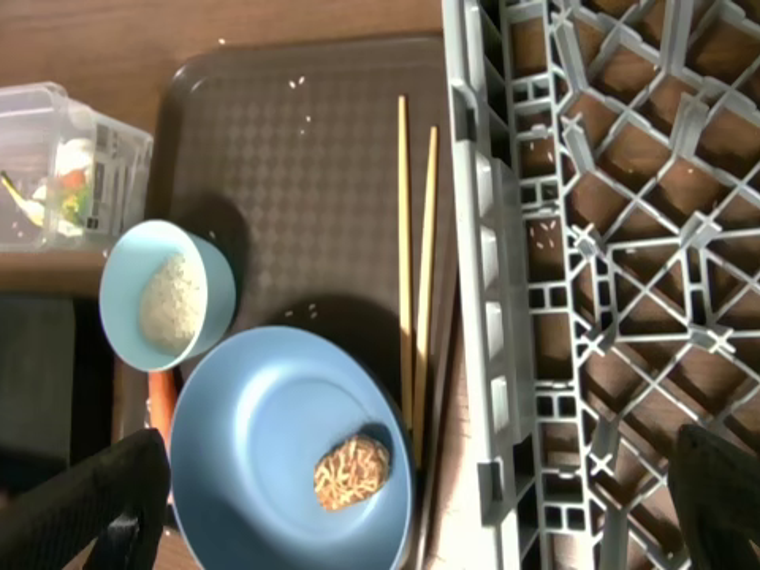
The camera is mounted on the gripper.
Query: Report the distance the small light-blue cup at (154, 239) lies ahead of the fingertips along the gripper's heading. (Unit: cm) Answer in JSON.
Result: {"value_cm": 32.4}
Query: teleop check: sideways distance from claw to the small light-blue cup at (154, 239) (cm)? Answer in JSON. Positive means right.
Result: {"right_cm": -22.3}
